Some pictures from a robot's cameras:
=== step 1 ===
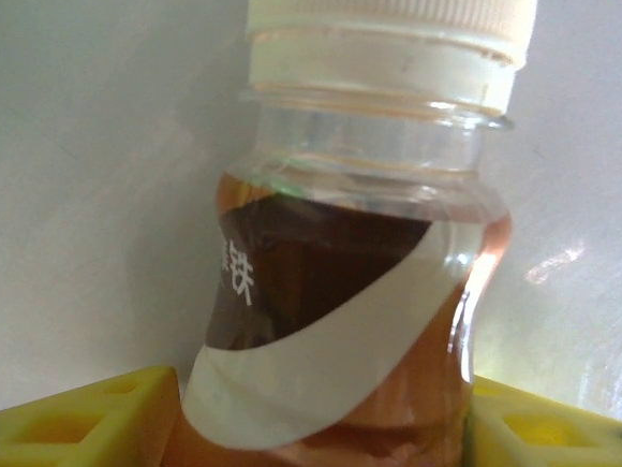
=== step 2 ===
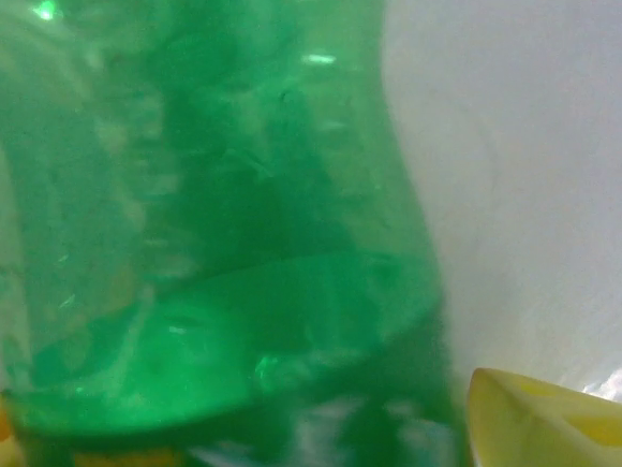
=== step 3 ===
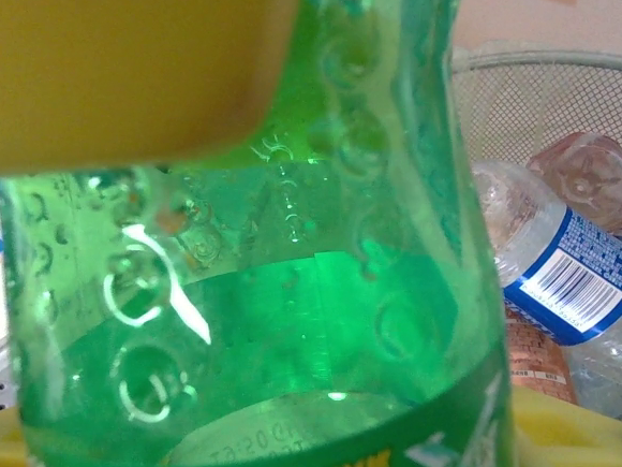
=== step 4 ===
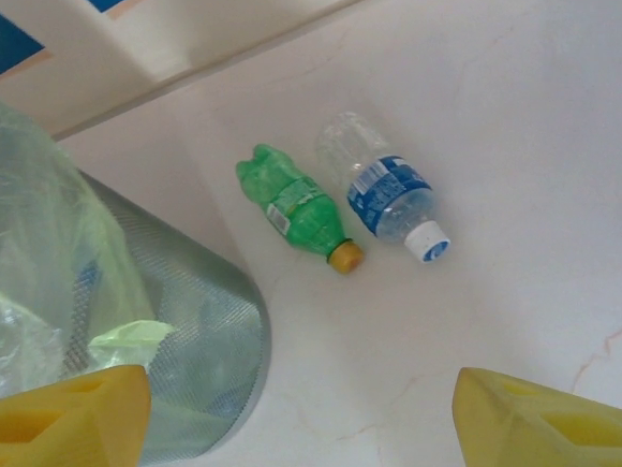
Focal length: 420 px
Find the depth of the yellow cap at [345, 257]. 38.4 cm
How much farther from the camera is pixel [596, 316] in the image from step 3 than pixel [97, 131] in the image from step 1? 11.2 cm
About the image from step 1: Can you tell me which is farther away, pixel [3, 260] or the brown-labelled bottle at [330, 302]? pixel [3, 260]
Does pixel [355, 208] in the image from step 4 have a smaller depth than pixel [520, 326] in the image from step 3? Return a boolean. false
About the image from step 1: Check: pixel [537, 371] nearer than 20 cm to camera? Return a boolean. true
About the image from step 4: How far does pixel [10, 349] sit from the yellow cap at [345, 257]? 27.1 cm
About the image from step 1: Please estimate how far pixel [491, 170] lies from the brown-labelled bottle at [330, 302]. 3.9 cm
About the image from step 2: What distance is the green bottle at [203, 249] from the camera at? 9.0 cm
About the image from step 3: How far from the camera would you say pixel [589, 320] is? 18.7 cm
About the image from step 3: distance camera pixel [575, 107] 26.6 cm
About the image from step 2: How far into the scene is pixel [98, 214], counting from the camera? 9.0 cm
